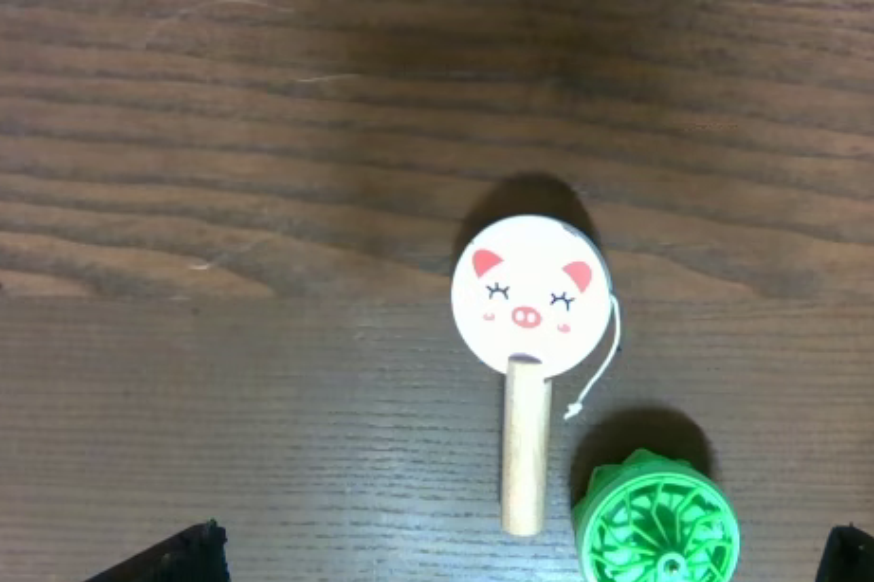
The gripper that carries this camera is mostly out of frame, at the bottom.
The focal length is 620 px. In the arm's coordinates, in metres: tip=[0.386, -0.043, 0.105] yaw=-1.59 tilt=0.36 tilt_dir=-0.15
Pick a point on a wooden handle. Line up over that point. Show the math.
Wooden handle: pixel (529, 387)
Spot straight below the gripper: (495, 406)
Gap right in the picture ≈ 0.010 m
Gap up in the picture ≈ 0.010 m
Picture right, in the arm's axes = (cos(yaw), sin(yaw)) = (cos(-1.59), sin(-1.59)) = (-0.019, -1.000)
Picture up, in the arm's axes = (-sin(yaw), cos(yaw)) = (1.000, -0.019)
Move = gap right · picture right + gap up · picture up = 0.010 · (-0.019, -1.000) + 0.010 · (1.000, -0.019) = (0.010, -0.010) m
Target = tip + move = (0.386, -0.043) + (0.010, -0.010) = (0.396, -0.053) m
Distance to move = √(0.010² + (-0.010)²) = 0.014 m
Lined up before the move (within 0.02 m)? 0.014 < 0.02, so yes
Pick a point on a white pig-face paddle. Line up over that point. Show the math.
White pig-face paddle: pixel (533, 300)
Spot straight below the gripper: (495, 406)
Gap right in the picture ≈ 0.011 m
Gap up in the picture ≈ 0.037 m
Picture right, in the arm's axes = (cos(yaw), sin(yaw)) = (cos(-1.59), sin(-1.59)) = (-0.019, -1.000)
Picture up, in the arm's axes = (-sin(yaw), cos(yaw)) = (1.000, -0.019)
Move = gap right · picture right + gap up · picture up = 0.011 · (-0.019, -1.000) + 0.037 · (1.000, -0.019) = (0.037, -0.012) m
Target = tip + move = (0.386, -0.043) + (0.037, -0.012) = (0.423, -0.055) m
Distance to move = √(0.037² + (-0.012)²) = 0.039 m
Lined up before the move (within 0.02 m)? 0.039 ≥ 0.02, so no
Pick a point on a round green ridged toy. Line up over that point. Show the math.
Round green ridged toy: pixel (655, 522)
Spot straight below the gripper: (495, 406)
Gap right in the picture ≈ 0.049 m
Gap up in the picture ≈ -0.031 m
Picture right, in the arm's axes = (cos(yaw), sin(yaw)) = (cos(-1.59), sin(-1.59)) = (-0.019, -1.000)
Picture up, in the arm's axes = (-sin(yaw), cos(yaw)) = (1.000, -0.019)
Move = gap right · picture right + gap up · picture up = 0.049 · (-0.019, -1.000) + (-0.031) · (1.000, -0.019) = (-0.032, -0.048) m
Target = tip + move = (0.386, -0.043) + (-0.032, -0.048) = (0.354, -0.091) m
Distance to move = √((-0.032)² + (-0.048)²) = 0.058 m
Lined up before the move (within 0.02 m)? 0.058 ≥ 0.02, so no
